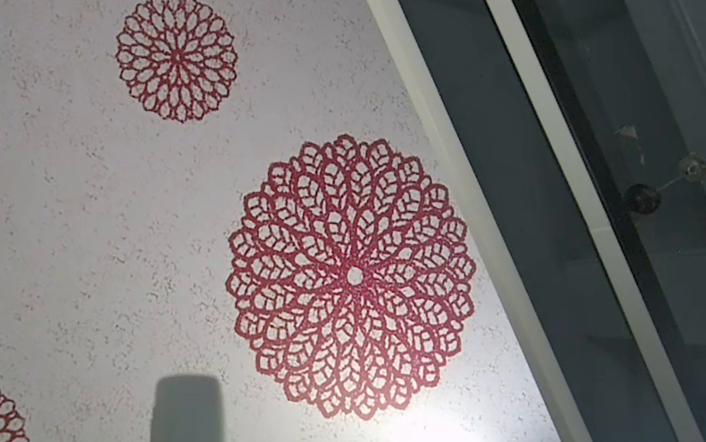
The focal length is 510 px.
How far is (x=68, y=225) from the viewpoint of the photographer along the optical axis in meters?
0.60

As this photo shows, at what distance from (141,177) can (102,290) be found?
15.3 centimetres

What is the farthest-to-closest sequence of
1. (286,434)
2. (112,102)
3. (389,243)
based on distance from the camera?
(389,243) → (286,434) → (112,102)

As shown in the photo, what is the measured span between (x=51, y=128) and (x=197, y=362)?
35.1 cm

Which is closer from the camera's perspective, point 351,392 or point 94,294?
point 94,294

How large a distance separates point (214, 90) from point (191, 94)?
0.110 feet

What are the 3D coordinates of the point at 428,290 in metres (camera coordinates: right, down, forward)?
(0.098, 0.099, 0.830)

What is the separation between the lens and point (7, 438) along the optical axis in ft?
1.73

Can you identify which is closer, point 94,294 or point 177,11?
point 94,294

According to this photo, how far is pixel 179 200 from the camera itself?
67.3cm

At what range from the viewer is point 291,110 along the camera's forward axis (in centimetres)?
76.8

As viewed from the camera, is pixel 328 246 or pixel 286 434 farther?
pixel 328 246

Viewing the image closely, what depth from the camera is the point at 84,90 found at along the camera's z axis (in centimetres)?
63.2

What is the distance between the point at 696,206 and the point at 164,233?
7.724ft

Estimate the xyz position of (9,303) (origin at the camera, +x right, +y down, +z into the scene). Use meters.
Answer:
(-0.427, 0.094, 0.552)

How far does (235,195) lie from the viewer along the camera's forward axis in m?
0.71

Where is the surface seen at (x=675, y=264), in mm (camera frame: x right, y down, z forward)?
(1127, 176, 2410)

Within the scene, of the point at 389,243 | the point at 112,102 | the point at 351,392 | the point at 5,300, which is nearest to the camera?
the point at 5,300

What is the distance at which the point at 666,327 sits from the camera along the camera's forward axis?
90.41 inches

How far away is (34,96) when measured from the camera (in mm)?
601

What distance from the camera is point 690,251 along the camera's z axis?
2386mm

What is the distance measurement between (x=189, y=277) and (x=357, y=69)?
387 mm

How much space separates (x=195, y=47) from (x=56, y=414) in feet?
1.66
